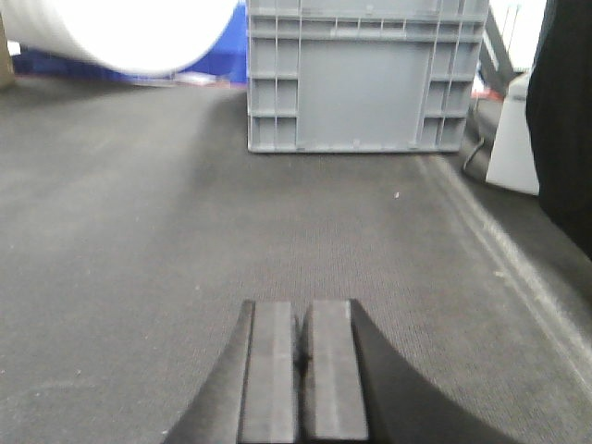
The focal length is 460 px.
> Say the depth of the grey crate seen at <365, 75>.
30.4 inches
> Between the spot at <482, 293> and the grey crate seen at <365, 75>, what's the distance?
17.6 inches
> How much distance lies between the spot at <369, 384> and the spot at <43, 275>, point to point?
18.5 inches
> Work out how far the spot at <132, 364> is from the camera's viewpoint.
14.0 inches
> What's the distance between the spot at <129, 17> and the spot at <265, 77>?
21.9 inches
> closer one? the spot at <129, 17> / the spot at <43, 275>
the spot at <43, 275>
